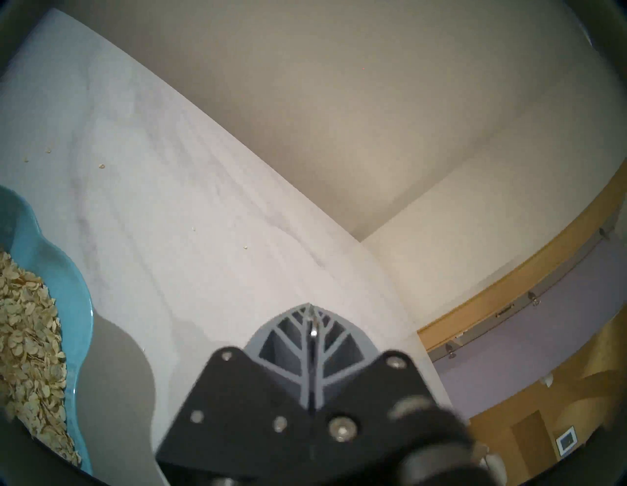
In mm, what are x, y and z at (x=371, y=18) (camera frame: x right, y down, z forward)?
(191, -719, 648)

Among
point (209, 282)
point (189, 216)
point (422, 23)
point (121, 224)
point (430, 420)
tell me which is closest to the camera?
point (430, 420)

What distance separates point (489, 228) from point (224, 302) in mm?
1089

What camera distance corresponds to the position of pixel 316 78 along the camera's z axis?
0.76 m

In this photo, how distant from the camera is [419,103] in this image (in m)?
0.89

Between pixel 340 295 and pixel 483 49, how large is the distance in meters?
1.11

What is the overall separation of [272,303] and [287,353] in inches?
10.97

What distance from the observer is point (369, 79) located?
79.2 centimetres

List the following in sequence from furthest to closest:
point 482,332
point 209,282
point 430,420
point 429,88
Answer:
point 482,332, point 429,88, point 209,282, point 430,420

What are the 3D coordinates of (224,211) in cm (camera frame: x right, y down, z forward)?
(-15.1, -5.3, 40.7)

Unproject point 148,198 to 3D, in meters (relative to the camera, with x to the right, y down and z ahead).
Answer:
(-0.210, -0.055, 0.286)

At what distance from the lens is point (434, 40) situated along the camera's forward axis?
28.30 inches

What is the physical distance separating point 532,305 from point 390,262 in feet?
4.26

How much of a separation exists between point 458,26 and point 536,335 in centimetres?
201.1

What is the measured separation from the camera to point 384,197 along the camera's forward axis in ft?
3.92

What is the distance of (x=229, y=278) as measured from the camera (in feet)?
1.03

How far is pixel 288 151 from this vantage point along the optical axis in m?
0.92

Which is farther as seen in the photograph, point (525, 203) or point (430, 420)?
point (525, 203)

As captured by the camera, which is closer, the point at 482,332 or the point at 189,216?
the point at 189,216

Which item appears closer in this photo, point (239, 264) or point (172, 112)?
point (239, 264)

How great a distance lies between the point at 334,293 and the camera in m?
0.55

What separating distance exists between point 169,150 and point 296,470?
0.47m

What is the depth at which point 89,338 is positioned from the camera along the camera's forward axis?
0.371 ft
